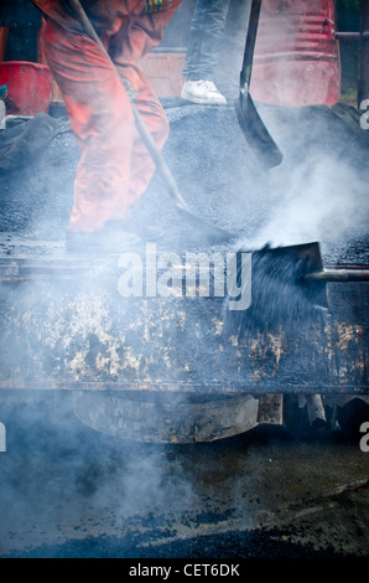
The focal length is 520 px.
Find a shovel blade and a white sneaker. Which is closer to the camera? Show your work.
Shovel blade: at (256, 132), depth ≈ 205.5 cm
White sneaker: at (202, 93), depth ≈ 286.5 cm
Depths: 205.5 < 286.5
Closer to the camera: shovel blade
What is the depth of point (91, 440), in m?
1.708
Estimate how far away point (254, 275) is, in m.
1.246
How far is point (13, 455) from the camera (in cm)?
161.7
